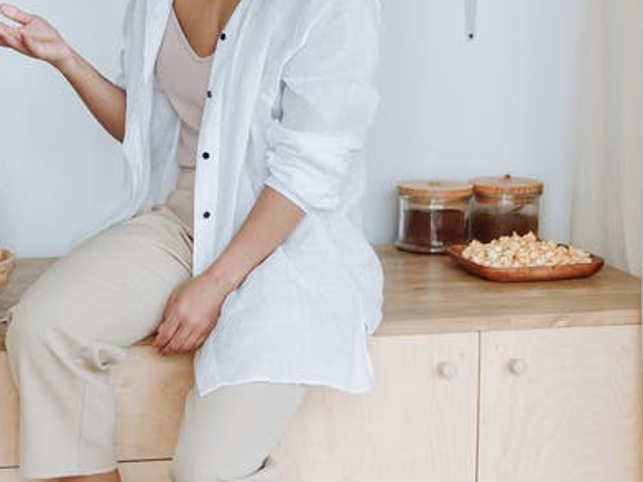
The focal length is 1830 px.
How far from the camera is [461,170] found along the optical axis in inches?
133

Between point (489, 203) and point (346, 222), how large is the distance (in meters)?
0.60

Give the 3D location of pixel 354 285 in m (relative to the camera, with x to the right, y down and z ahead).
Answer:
(0.05, 0.06, 2.65)

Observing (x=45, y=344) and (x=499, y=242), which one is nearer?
(x=45, y=344)

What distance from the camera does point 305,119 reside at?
256 centimetres

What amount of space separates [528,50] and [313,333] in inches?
39.6

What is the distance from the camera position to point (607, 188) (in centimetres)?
326

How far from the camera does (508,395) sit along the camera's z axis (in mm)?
2848

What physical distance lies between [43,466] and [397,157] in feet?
3.54

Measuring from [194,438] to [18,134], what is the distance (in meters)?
0.81

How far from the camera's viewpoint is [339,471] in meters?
2.75

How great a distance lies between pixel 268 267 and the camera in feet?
8.53

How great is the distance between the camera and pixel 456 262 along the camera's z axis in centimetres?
316

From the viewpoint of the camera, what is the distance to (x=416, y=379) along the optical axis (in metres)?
2.78

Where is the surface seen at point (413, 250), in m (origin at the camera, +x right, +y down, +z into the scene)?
(0.16, 0.02, 3.26)

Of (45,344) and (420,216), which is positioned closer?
(45,344)

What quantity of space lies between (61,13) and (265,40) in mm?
610

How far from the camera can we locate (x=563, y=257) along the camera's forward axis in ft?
10.2

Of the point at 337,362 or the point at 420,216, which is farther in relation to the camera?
the point at 420,216

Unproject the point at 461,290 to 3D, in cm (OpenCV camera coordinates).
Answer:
(22, 8, 298)

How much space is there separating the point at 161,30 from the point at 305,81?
0.29 meters
